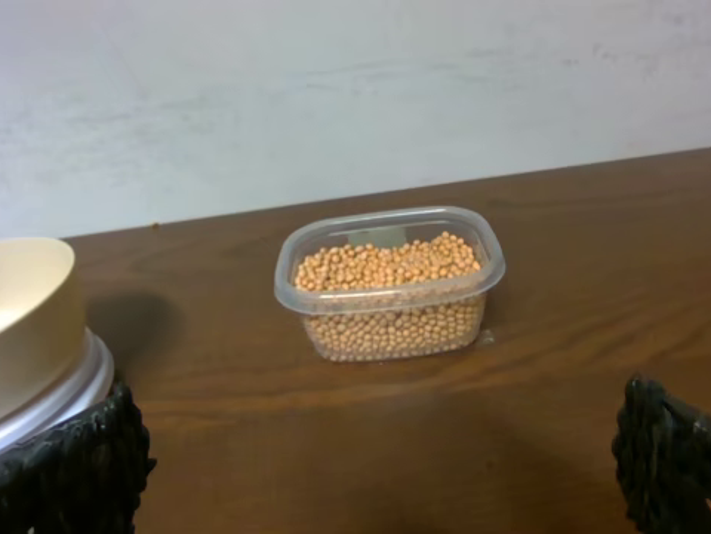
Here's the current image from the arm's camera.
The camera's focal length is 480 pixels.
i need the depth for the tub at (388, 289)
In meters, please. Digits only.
0.307

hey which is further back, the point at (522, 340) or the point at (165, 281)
point at (165, 281)

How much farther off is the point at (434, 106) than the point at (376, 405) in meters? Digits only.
0.239

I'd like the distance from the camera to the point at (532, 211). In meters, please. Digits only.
0.517

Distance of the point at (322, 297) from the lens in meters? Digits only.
0.311

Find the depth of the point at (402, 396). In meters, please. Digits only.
0.323

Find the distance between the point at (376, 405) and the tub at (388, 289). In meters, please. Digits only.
0.078

